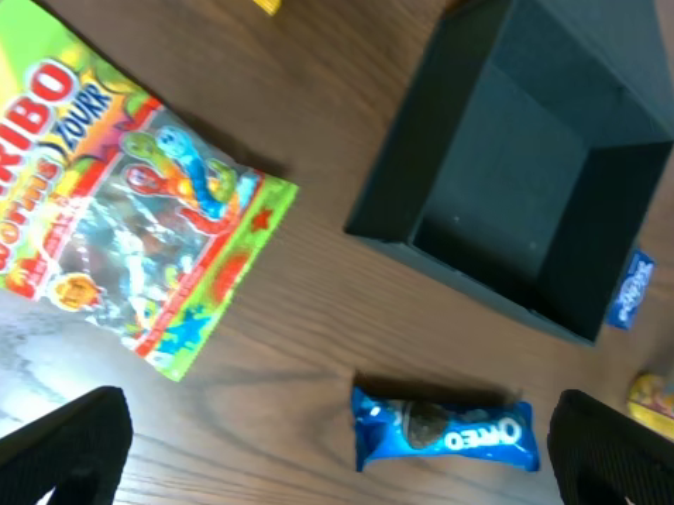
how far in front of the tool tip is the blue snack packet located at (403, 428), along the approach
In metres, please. 0.167 m
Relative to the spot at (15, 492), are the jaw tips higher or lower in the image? higher
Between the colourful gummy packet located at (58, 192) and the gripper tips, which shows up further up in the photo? the colourful gummy packet located at (58, 192)
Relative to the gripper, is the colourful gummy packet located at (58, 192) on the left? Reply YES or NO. YES
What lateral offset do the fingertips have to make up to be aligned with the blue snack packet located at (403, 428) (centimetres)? 4.8 cm right
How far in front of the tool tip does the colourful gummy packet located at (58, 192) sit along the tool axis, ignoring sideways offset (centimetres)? 15.1 cm
